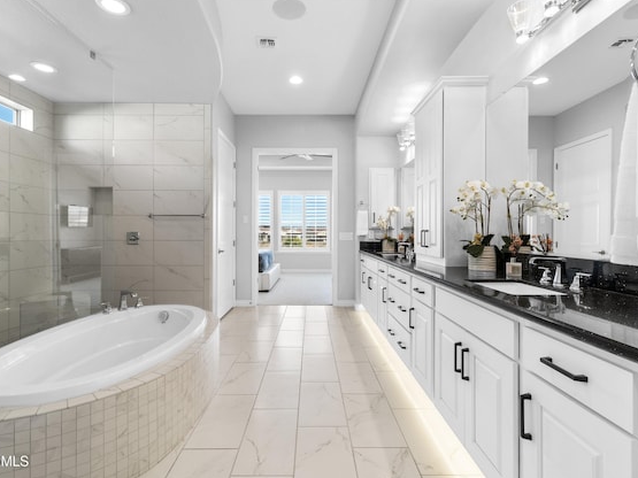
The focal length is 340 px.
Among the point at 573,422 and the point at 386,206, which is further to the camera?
the point at 386,206

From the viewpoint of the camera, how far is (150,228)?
375cm

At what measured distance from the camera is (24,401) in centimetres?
128

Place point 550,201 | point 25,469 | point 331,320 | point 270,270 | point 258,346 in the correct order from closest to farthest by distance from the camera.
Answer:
point 25,469
point 550,201
point 258,346
point 331,320
point 270,270

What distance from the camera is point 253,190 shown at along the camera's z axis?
4.92 meters

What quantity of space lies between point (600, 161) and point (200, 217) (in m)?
3.43

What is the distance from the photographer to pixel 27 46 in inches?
85.4

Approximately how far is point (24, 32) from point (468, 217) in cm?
312

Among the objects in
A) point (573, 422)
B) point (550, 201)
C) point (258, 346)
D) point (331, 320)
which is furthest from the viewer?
point (331, 320)

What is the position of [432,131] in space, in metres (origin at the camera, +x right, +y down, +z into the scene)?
(0.87, -0.82, 2.62)

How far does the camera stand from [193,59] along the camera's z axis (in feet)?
8.59

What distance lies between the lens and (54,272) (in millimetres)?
2465

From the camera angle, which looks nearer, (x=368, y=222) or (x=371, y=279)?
(x=371, y=279)

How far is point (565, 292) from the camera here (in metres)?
1.50

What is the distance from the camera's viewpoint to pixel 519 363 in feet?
3.75

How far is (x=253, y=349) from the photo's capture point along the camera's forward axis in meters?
3.14

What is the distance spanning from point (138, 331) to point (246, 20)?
2654mm

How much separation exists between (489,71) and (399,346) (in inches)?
82.3

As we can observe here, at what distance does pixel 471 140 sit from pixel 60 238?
311 cm

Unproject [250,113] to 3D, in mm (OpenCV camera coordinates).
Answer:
(-987, -1793, 4837)

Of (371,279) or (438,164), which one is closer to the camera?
(438,164)

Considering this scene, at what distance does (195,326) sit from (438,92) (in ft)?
7.77

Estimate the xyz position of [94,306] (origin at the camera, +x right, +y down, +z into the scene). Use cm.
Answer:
(-189, 57, 285)
